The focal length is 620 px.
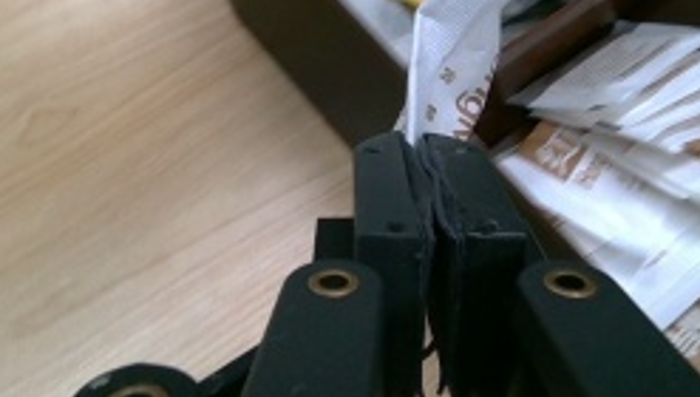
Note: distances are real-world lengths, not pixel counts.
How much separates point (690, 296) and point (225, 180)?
0.476ft

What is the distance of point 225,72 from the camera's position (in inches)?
8.83

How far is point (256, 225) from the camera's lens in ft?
0.664

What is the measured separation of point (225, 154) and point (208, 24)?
0.187 feet

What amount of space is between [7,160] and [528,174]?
168 mm

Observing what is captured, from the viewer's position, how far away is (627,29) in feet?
0.740

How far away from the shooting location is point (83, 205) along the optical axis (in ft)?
0.653

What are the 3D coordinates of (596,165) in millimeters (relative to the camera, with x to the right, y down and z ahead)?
(78, -10, 193)

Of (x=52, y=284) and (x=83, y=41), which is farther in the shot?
(x=83, y=41)

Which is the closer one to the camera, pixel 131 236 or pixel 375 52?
pixel 375 52

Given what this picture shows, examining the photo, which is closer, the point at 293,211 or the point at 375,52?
the point at 375,52

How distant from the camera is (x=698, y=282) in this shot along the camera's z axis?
0.566 ft

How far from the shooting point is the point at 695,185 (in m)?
0.180

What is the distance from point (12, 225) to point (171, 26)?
3.54 inches

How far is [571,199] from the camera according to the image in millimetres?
182

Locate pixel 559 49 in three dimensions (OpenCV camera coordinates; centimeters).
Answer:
(7.2, -5.1, 20.8)

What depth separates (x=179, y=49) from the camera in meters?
0.226

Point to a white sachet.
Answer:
(454,38)
